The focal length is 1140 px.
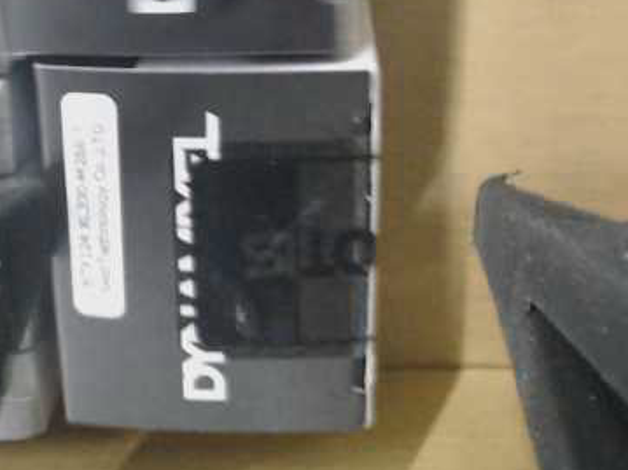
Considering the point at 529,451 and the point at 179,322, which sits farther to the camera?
the point at 529,451

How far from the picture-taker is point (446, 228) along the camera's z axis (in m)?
0.22

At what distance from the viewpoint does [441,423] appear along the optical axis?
0.698ft

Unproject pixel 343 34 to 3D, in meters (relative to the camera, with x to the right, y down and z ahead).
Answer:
(0.004, -0.026, 0.149)

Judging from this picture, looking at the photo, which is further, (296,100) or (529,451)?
(529,451)

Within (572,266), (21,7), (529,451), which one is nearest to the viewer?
(572,266)

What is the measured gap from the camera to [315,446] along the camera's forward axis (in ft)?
0.67

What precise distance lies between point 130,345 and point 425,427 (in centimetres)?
6.6

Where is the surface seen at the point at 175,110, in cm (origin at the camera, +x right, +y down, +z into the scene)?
(-1.9, -1.7, 15.4)

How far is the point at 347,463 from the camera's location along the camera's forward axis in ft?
0.66

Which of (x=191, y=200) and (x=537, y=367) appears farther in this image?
(x=191, y=200)

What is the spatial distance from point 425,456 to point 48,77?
0.319 ft

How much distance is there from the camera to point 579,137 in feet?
0.69

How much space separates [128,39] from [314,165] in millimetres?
31

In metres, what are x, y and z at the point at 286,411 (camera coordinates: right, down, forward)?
(-0.004, 0.027, 0.174)

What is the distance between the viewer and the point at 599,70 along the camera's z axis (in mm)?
206

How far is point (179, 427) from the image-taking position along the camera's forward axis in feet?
0.57

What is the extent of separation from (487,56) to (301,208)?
6.2 cm

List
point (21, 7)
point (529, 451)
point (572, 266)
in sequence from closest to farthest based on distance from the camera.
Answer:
point (572, 266), point (21, 7), point (529, 451)

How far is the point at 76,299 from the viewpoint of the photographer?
0.17m

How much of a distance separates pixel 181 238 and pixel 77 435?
2.37 inches

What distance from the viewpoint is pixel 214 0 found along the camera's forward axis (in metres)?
0.15
